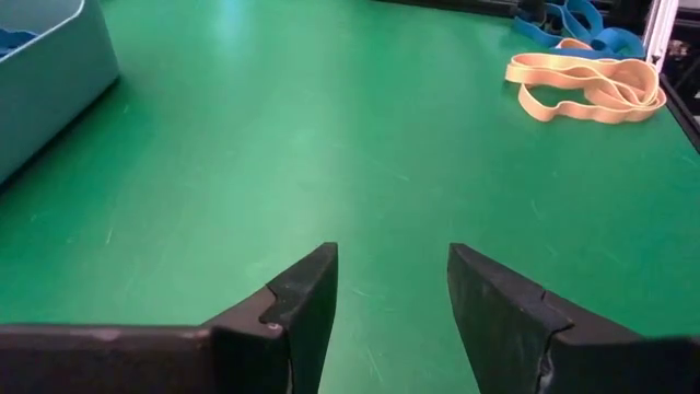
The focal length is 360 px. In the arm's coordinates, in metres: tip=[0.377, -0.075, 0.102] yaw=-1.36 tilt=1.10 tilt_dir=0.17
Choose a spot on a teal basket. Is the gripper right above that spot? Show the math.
Teal basket: pixel (59, 70)
Where the gripper would land: (357, 374)
Error right in the image: about -0.241 m
Error up in the image: about 0.207 m
Image right, in the arm's axes = (cos(yaw), sin(yaw)) = (cos(-1.36), sin(-1.36)) = (0.209, -0.978)
Image up, in the arm's axes = (-sin(yaw), cos(yaw)) = (0.978, 0.209)
Move = error right * image right + error up * image up = -0.241 * (0.209, -0.978) + 0.207 * (0.978, 0.209) = (0.152, 0.279) m
New position = tip + move = (0.377, -0.075) + (0.152, 0.279) = (0.529, 0.204) m
Distance to move = sqrt(0.152^2 + 0.279^2) = 0.318 m
Lined up (within 0.02 m)? 0.318 >= 0.02, so no
